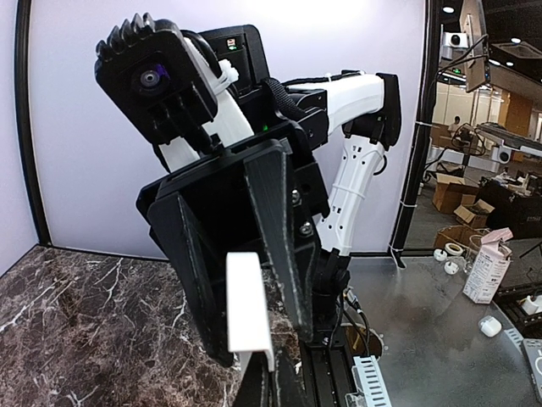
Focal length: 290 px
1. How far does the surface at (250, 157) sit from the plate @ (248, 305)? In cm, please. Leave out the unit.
7.6
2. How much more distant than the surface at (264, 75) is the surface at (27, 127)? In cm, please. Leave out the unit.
37.3
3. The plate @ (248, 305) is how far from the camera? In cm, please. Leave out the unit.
7.5
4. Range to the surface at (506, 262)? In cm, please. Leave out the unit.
47.2
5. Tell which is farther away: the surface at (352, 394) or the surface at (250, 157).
surface at (352, 394)
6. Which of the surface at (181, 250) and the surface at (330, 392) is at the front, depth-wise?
surface at (181, 250)
